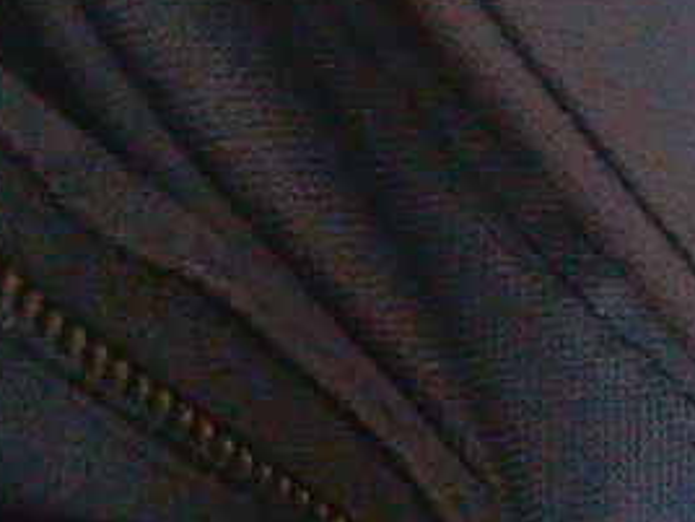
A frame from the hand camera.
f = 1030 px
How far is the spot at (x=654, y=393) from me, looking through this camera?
8.9 cm
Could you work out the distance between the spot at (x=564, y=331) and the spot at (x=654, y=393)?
1.0 cm
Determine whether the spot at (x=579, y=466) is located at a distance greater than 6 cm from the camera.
yes
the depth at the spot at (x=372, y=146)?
8.9 cm
